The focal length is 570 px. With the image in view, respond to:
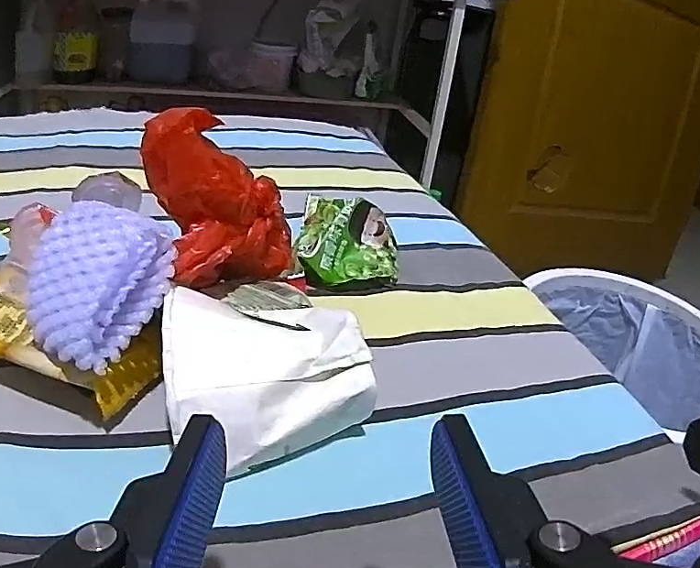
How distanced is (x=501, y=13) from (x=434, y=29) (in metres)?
0.338

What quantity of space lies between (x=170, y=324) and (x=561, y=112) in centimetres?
127.4

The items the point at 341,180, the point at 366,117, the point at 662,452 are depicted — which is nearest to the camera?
the point at 662,452

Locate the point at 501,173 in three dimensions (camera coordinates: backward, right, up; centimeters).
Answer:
(-131.0, 36.7, 26.5)

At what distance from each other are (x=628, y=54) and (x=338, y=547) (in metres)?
1.414

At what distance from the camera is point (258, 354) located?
21.1 cm

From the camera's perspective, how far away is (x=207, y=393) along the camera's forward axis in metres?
0.197

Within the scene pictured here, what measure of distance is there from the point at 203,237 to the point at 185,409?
78mm

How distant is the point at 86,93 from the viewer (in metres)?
1.258

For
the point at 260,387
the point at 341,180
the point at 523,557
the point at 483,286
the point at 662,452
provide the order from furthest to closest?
1. the point at 341,180
2. the point at 483,286
3. the point at 662,452
4. the point at 260,387
5. the point at 523,557

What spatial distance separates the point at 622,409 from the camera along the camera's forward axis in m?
0.276

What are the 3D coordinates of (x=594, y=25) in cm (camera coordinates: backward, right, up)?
(-115.1, 58.6, 61.4)

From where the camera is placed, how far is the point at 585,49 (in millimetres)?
1182

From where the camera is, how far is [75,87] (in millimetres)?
1186

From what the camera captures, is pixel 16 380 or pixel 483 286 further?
pixel 483 286

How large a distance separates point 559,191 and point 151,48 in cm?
107.7

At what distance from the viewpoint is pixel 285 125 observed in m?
0.608

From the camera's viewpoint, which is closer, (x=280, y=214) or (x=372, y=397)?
(x=372, y=397)

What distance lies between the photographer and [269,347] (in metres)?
0.215

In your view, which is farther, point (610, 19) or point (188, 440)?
point (610, 19)

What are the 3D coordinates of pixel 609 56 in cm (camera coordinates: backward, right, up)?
(-120.2, 64.3, 55.8)

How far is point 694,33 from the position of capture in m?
1.211

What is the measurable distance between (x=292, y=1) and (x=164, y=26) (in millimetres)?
360
